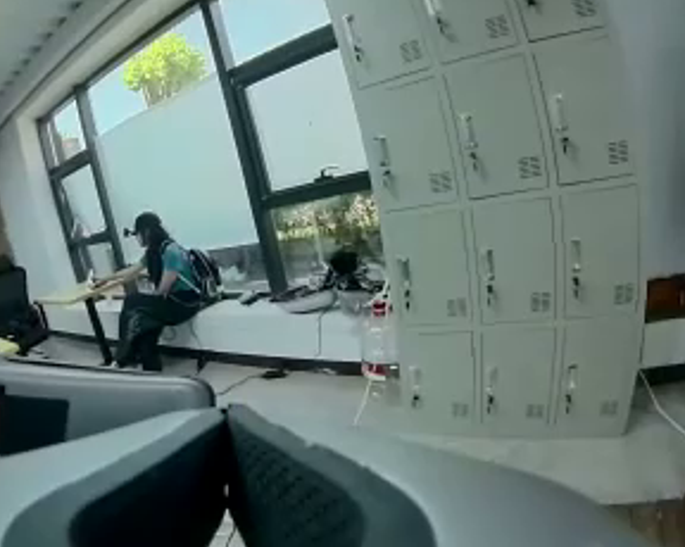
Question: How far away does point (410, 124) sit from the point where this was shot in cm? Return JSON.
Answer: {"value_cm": 122}

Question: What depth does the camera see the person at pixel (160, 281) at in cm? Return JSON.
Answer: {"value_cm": 225}

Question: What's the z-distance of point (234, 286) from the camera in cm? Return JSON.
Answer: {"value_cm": 265}

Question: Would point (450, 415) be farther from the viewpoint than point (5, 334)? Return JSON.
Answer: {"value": false}

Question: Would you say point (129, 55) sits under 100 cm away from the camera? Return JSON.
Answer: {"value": false}

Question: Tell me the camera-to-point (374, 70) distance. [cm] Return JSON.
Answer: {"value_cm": 119}

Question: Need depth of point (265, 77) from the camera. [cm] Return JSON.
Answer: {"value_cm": 202}

